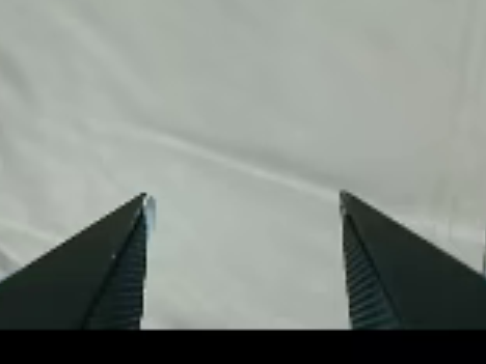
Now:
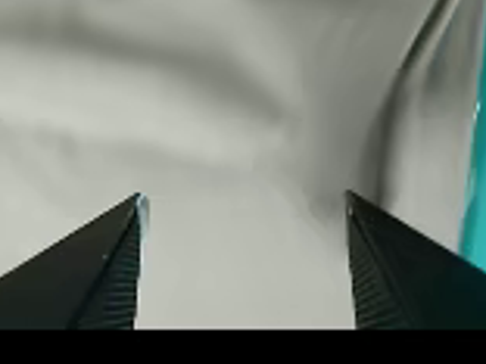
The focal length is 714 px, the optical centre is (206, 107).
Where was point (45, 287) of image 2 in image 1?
on the gripper
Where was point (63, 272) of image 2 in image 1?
on the gripper
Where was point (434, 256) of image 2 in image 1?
on the gripper
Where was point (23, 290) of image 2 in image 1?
on the gripper
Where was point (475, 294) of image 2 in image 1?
on the gripper
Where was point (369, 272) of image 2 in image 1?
on the gripper
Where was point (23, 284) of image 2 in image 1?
on the gripper
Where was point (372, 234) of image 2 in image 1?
on the gripper
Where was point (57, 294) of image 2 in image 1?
on the gripper
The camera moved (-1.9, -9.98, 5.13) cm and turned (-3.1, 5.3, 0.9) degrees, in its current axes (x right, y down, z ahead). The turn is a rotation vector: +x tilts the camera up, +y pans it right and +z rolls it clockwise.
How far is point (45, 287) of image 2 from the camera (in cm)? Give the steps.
Match in image 1: it moves with the camera, so can't triangulate
Estimated depth ≈ 11.5 cm
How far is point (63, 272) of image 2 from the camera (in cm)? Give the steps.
Match in image 1: it moves with the camera, so can't triangulate
Estimated depth ≈ 12.1 cm
